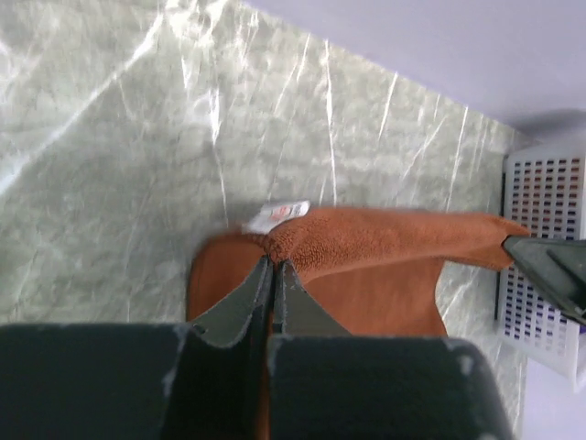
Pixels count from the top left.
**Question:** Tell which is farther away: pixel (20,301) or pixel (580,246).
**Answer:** Pixel (580,246).

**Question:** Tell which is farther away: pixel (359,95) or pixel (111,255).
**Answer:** Pixel (359,95).

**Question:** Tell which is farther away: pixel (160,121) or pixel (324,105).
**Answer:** Pixel (324,105).

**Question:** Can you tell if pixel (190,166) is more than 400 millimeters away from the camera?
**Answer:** No.

